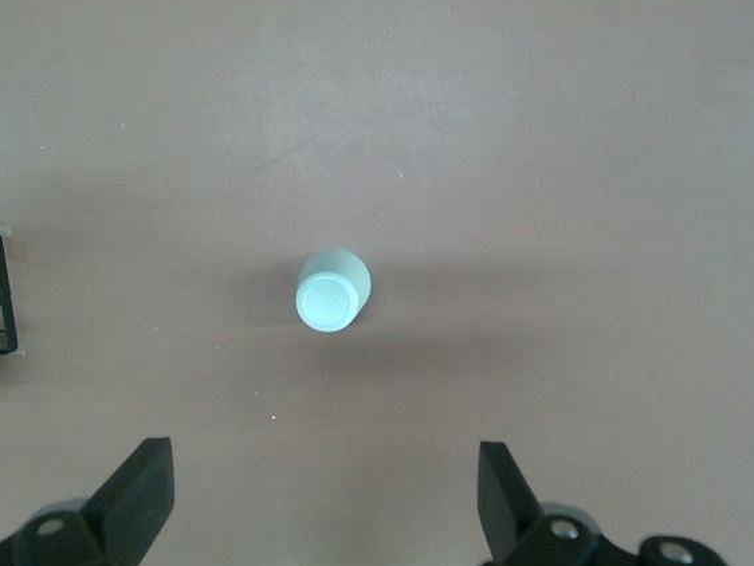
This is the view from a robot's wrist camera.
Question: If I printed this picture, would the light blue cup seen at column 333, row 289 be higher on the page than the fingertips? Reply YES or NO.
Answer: YES

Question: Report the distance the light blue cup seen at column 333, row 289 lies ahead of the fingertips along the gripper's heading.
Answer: Around 0.302 m

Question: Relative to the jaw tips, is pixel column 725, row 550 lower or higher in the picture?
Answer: Lower

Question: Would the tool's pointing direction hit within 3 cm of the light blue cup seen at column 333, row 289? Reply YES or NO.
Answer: YES

